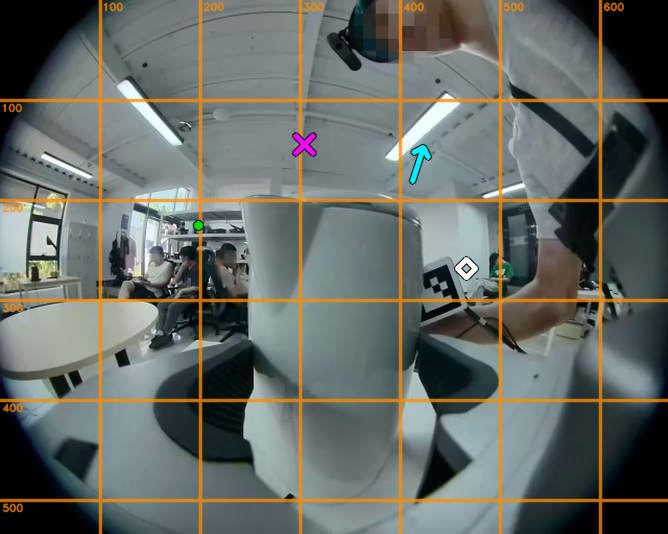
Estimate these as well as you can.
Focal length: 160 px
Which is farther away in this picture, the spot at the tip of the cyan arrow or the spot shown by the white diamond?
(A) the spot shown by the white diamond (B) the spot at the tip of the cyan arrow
A
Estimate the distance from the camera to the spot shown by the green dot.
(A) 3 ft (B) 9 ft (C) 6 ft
C
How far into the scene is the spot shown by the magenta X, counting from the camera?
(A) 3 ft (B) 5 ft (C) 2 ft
B
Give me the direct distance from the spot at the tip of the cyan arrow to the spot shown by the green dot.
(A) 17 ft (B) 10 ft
B
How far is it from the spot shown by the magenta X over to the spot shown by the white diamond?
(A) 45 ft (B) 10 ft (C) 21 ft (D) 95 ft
B
